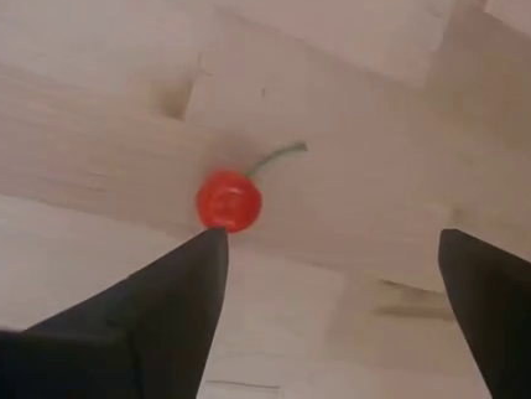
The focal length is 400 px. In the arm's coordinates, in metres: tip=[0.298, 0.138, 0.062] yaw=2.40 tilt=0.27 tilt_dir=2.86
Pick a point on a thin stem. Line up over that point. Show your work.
Thin stem: pixel (297, 146)
Spot straight below the gripper: (287, 177)
Gap right in the picture ≈ 0.005 m
Gap up in the picture ≈ 0.014 m
Picture right, in the arm's axes = (cos(yaw), sin(yaw)) = (cos(2.40), sin(2.40)) = (-0.737, 0.675)
Picture up, in the arm's axes = (-sin(yaw), cos(yaw)) = (-0.675, -0.737)
Move = gap right × picture right + gap up × picture up = 0.005 × (-0.737, 0.675) + 0.014 × (-0.675, -0.737) = (-0.013, -0.007) m
Target = tip + move = (0.298, 0.138) + (-0.013, -0.007) = (0.285, 0.131) m
Length of the move = √((-0.013)² + (-0.007)²) = 0.015 m
Lined up before moving (within 0.02 m)? 0.015 < 0.02, so yes
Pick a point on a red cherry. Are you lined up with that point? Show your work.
Red cherry: pixel (228, 195)
Spot straight below the gripper: (287, 177)
Gap right in the picture ≈ -0.028 m
Gap up in the picture ≈ -0.002 m
Picture right, in the arm's axes = (cos(yaw), sin(yaw)) = (cos(2.40), sin(2.40)) = (-0.737, 0.675)
Picture up, in the arm's axes = (-sin(yaw), cos(yaw)) = (-0.675, -0.737)
Move = gap right × picture right + gap up × picture up = -0.028 × (-0.737, 0.675) + (-0.002) × (-0.675, -0.737) = (0.022, -0.017) m
Target = tip + move = (0.298, 0.138) + (0.022, -0.017) = (0.320, 0.121) m
Length of the move = √(0.022² + (-0.017)²) = 0.028 m
Lined up (within 0.02 m)? 0.028 ≥ 0.02, so no
